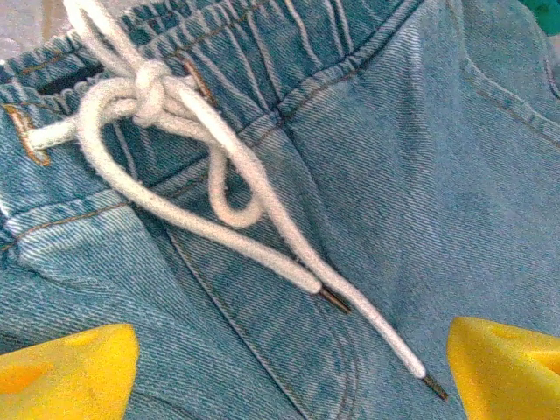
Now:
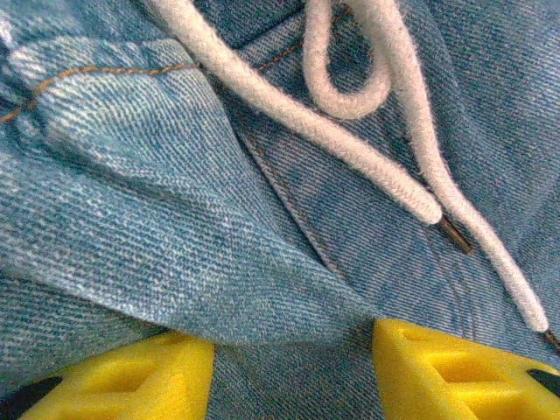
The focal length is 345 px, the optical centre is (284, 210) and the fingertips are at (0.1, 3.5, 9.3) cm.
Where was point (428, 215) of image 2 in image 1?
[307, 288]
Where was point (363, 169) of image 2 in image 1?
[252, 258]
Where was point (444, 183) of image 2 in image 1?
[316, 267]
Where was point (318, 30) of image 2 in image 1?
[216, 171]
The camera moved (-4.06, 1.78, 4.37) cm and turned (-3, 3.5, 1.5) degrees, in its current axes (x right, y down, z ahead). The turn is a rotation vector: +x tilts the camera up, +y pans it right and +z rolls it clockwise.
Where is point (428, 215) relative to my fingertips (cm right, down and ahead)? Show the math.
Match in image 1: (307, 288)
Lens distortion: small
Corrected for the turn = (307, 288) rotated by (3, -3.5, -1.5) degrees = (288, 269)
Parallax in x = 288 - 428 = -140 px
Pixels from centre = 288 - 284 = 4 px
Depth = (focal length × move right - pixels from centre × move ahead) / parallax = (345 × (-4.06) - 4 × 4.37) / (-140) = (-1400.7 - 17.48) / (-140) = -1418.18 / (-140) = 10.1 cm
Right of the camera = (x - centre x) × depth / focal length = (428 - 284) × 10.1 / 345 = 4.2 cm
Down from the camera = (y - centre y) × depth / focal length = (215 - 210) × 10.1 / 345 = 0.1 cm
Offset = (right, down, depth) - fingertips = (4.2, 0.1, 10.1) - (0.1, 3.5, 9.3) = (4.1, -3.4, 0.8) cm
Would the fingertips close on that exact spot? no
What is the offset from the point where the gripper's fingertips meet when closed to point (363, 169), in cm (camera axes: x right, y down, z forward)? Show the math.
Match in image 1: (252, 258)
Lens distortion: small
Corrected for the turn = (252, 258) rotated by (3, -3.5, -1.5) degrees = (232, 241)
Parallax in x = 232 - 363 = -131 px
Pixels from centre = 232 - 284 = -52 px
Depth = (focal length × move right - pixels from centre × move ahead) / parallax = (345 × (-4.06) - (-52) × 4.37) / (-131) = (-1400.7 - (-227.24)) / (-131) = -1173.46 / (-131) = 9.0 cm
Right of the camera = (x - centre x) × depth / focal length = (363 - 284) × 9.0 / 345 = 2.1 cm
Down from the camera = (y - centre y) × depth / focal length = (169 - 210) × 9.0 / 345 = -1.1 cm
Offset = (right, down, depth) - fingertips = (2.1, -1.1, 9.0) - (0.1, 3.5, 9.3) = (2.0, -4.6, -0.3) cm
Would the fingertips close on that exact spot? no
